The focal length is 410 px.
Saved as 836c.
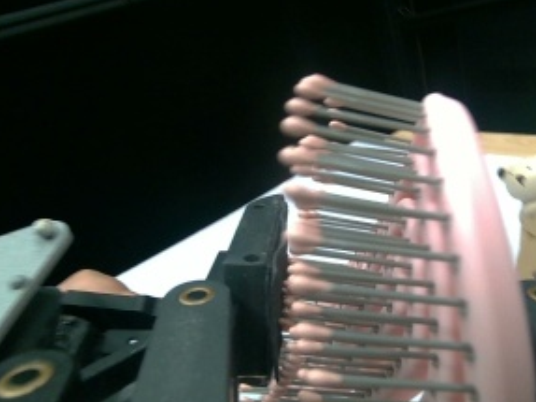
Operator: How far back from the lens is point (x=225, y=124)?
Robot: 1.23 m
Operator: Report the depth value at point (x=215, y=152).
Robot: 1.23 m
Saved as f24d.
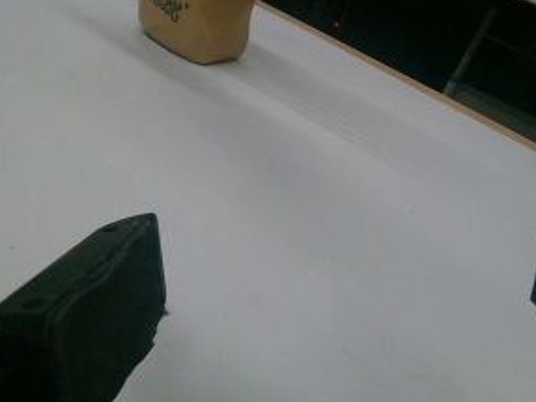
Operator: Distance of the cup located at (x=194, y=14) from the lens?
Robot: 0.29 m
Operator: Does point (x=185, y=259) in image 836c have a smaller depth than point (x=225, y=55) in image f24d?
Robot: no
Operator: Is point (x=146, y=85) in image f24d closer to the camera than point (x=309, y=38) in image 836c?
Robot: yes
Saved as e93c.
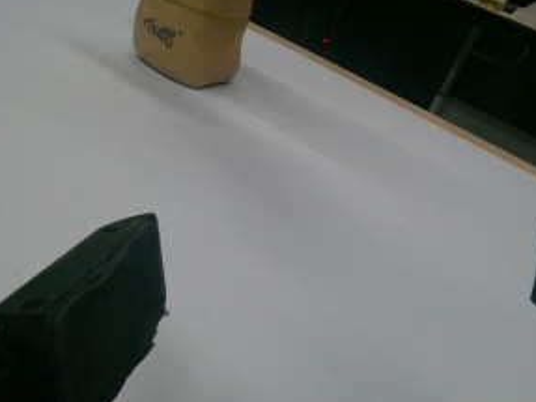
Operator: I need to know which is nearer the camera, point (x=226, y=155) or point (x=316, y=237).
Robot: point (x=316, y=237)
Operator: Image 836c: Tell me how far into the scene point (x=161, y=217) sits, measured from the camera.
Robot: 1.19 m
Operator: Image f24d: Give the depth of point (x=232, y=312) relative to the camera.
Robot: 0.15 m
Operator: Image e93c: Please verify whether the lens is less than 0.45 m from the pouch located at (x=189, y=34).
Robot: yes
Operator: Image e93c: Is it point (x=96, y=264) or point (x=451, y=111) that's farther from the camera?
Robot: point (x=451, y=111)
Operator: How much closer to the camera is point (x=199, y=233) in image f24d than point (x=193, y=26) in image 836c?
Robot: 0.95 m
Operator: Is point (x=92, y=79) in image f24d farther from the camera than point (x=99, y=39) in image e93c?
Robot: no
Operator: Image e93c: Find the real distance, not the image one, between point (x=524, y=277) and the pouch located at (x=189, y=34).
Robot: 0.28 m
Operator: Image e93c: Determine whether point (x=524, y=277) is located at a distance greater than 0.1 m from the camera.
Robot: yes
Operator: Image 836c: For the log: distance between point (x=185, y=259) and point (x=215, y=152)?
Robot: 0.78 m
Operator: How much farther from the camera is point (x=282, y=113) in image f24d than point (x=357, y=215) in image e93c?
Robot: 0.05 m
